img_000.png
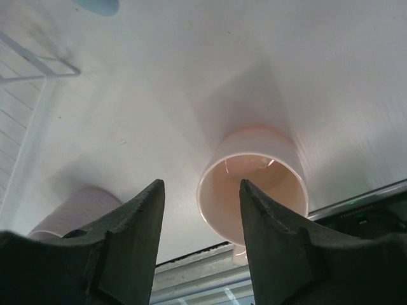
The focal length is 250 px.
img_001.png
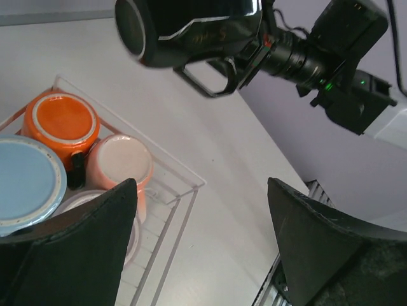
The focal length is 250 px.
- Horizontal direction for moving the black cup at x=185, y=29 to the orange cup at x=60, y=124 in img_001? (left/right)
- left
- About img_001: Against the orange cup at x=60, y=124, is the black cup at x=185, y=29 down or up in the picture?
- up
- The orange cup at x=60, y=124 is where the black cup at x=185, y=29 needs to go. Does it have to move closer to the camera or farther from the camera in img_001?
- farther
